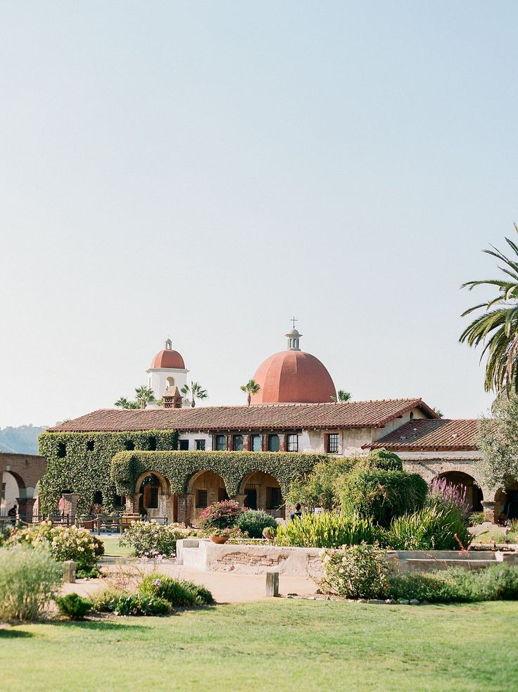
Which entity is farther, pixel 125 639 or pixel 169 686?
pixel 125 639

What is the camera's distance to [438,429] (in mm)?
46594

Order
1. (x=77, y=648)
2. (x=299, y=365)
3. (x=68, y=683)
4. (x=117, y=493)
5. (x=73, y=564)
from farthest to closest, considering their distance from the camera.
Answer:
(x=299, y=365)
(x=117, y=493)
(x=73, y=564)
(x=77, y=648)
(x=68, y=683)

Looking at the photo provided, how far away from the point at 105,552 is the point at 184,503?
81.6 ft

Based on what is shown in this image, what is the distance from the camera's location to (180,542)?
24.4 meters

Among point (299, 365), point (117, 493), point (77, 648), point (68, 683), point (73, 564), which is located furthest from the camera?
point (299, 365)

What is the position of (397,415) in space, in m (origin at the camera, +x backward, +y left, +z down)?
(-47.84, -7.72, 3.89)

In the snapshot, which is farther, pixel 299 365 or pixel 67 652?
pixel 299 365

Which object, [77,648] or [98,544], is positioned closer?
[77,648]

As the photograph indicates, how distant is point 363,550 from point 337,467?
20.0 m

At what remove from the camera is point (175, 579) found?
15727 mm

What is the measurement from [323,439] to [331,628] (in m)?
35.8

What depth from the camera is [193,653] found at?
35.8 ft

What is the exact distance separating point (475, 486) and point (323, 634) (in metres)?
36.1

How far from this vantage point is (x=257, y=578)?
20688mm

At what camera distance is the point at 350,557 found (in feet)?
55.7

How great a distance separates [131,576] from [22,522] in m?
16.6

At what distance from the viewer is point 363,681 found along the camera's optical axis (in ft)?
31.6

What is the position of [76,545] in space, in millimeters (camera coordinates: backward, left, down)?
(-20406, 4349, 4743)

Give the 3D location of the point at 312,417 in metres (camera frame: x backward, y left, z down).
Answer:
(-50.50, -3.17, 4.19)

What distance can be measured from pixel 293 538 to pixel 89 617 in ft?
29.1

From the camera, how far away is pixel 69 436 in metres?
56.1

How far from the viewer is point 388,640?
39.9ft
